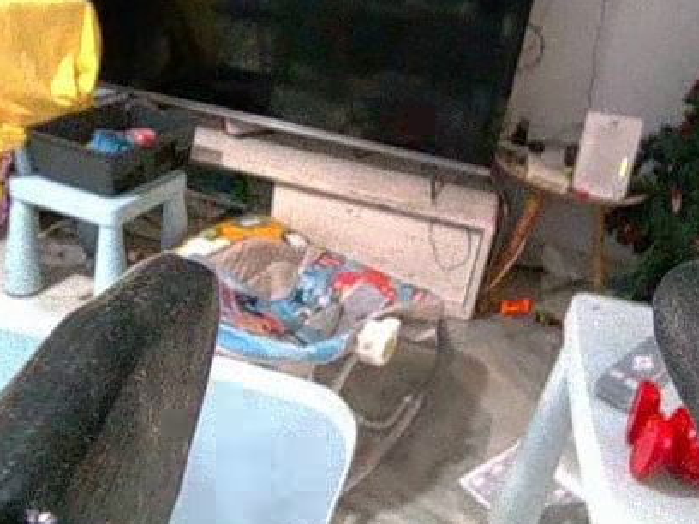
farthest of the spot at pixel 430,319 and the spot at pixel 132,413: The spot at pixel 430,319.
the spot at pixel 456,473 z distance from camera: 1.3 meters.
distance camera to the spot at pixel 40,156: 1.5 meters.
